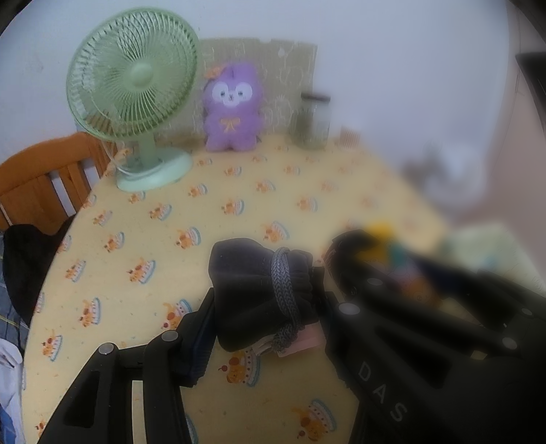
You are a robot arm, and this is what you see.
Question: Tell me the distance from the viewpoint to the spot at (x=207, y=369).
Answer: 163 millimeters.

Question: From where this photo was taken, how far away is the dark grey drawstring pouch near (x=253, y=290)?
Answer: 96 millimeters.

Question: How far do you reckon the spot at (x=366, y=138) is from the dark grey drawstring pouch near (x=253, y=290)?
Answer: 732 millimeters.

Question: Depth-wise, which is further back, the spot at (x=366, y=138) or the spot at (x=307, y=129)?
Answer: The spot at (x=366, y=138).

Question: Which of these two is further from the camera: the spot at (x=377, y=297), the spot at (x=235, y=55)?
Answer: The spot at (x=235, y=55).

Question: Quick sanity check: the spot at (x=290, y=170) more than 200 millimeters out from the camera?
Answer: Yes.

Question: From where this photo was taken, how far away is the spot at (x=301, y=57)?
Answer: 478 millimeters.

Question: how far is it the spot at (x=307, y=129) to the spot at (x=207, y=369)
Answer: 519 millimeters.

